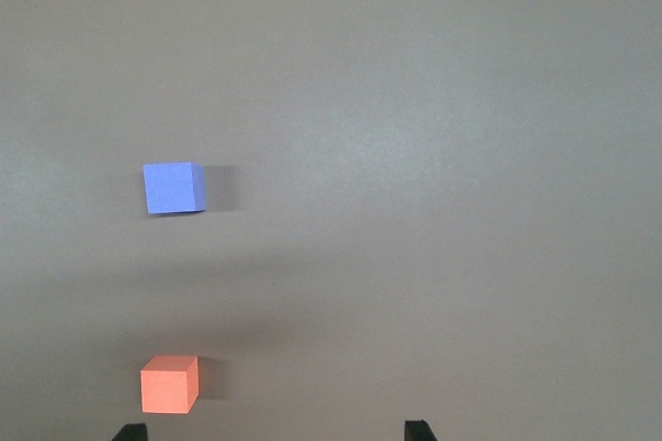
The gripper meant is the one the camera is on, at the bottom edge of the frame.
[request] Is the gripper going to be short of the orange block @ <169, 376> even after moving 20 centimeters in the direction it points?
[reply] yes
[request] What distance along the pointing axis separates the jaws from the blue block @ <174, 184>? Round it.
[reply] About 38 centimeters, forward only.
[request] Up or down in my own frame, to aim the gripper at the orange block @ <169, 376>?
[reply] It's down.
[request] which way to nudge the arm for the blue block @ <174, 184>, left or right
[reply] Looks like left.
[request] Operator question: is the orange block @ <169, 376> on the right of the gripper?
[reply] no
